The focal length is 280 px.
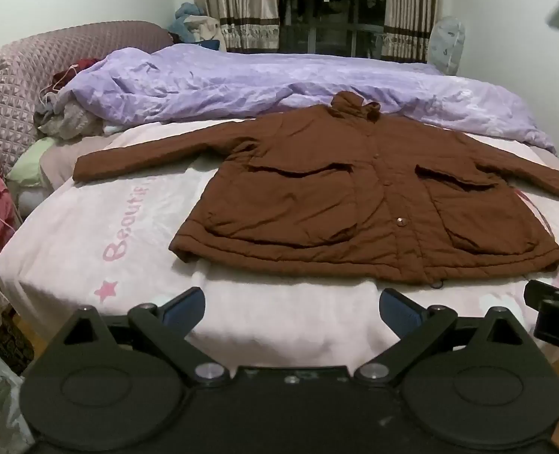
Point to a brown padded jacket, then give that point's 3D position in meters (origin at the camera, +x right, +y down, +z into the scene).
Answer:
[347,188], at (0.101, -0.057, 0.409)

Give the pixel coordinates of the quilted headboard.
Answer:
(17,101)

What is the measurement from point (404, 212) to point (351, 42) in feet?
12.641

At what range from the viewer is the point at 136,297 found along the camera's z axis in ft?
0.946

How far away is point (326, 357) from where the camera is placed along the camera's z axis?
9.15 inches

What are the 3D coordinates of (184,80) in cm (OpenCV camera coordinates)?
(-36.9, -55.4, 92.2)

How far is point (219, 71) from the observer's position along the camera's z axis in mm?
981

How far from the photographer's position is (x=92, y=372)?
5.0 cm

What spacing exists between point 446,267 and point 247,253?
0.237 meters

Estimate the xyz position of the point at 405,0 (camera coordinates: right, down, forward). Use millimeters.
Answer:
(1189, -2197, 1826)

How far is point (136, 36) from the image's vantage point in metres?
1.420

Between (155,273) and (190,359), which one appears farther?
(155,273)

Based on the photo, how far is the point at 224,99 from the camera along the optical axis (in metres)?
0.777

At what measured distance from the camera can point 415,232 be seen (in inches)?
13.14

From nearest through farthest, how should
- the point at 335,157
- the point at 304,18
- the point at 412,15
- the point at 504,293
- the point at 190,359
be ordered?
the point at 190,359
the point at 504,293
the point at 335,157
the point at 412,15
the point at 304,18

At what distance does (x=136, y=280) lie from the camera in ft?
1.015

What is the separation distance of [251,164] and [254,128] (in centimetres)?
15.1

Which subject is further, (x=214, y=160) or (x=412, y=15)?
(x=412, y=15)

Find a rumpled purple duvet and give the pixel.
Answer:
(249,82)

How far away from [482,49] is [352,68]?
1.725 meters
